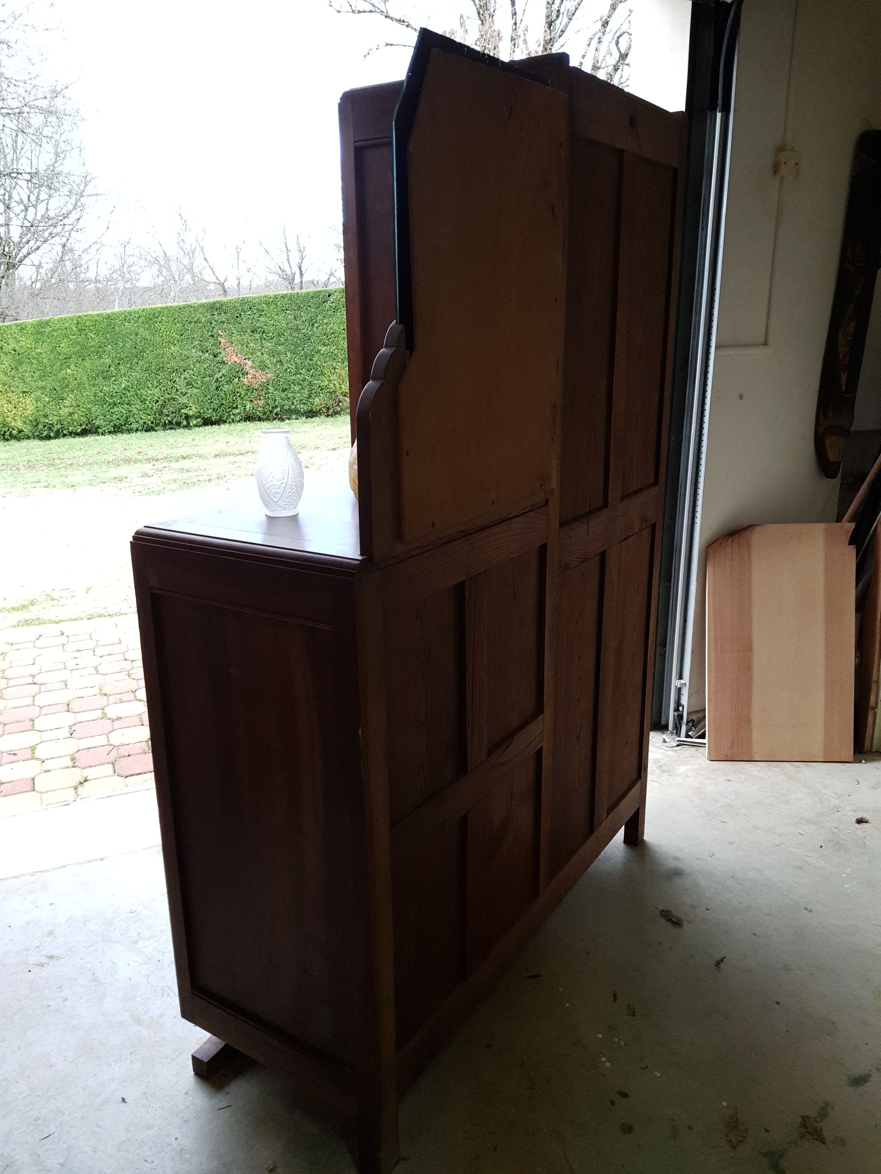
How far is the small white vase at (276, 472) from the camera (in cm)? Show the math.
Endpoints: (279, 429), (279, 517)
Actual size ≈ 15.6 cm
Size in the image = 517 − 429 = 88 px
Focal length ≈ 880 px
Depth = focal length × actual size / size in the image = 880 × 15.6 / 88 = 156.0 cm
